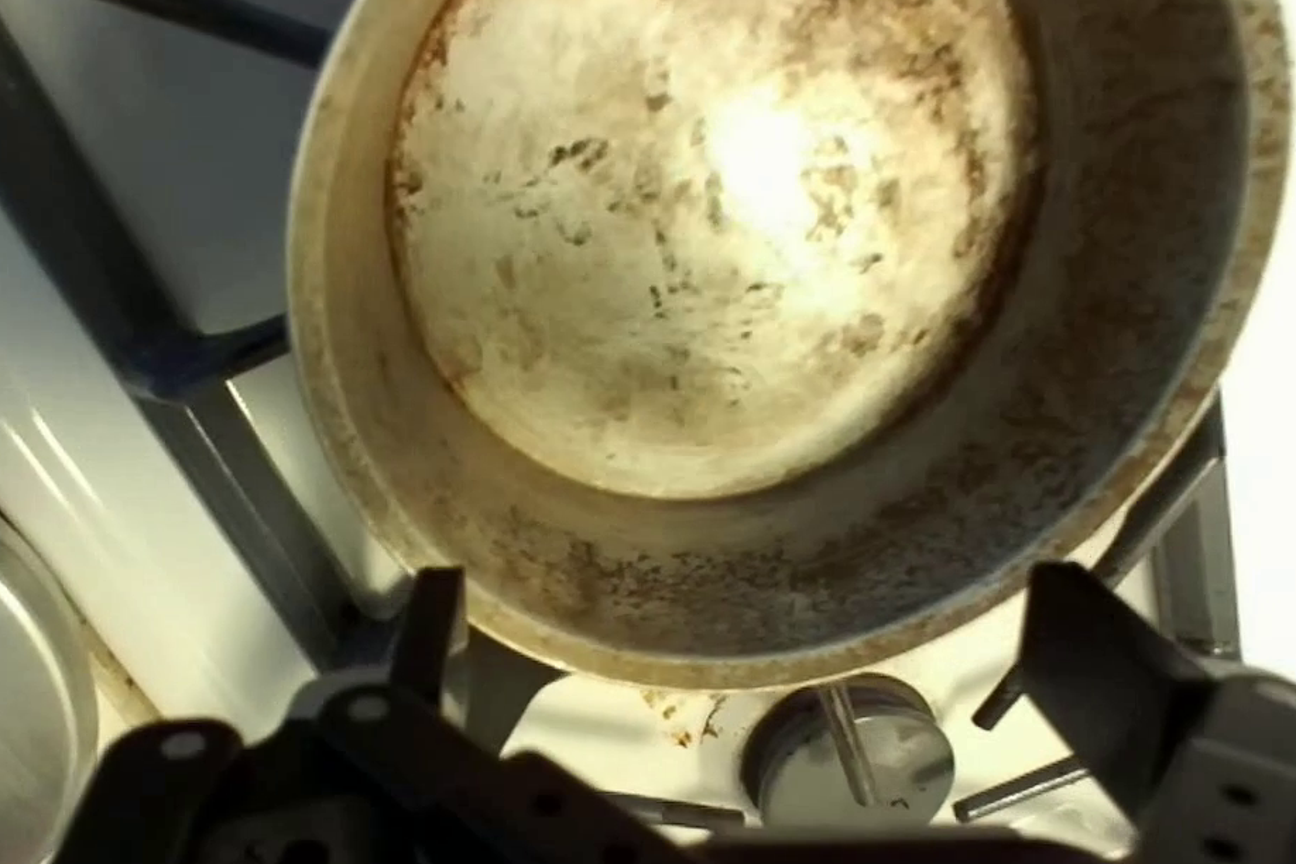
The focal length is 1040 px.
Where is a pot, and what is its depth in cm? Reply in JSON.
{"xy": [706, 381], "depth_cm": 23.6}
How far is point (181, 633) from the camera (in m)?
0.281
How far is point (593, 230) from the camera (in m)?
0.219
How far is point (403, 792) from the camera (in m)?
0.099
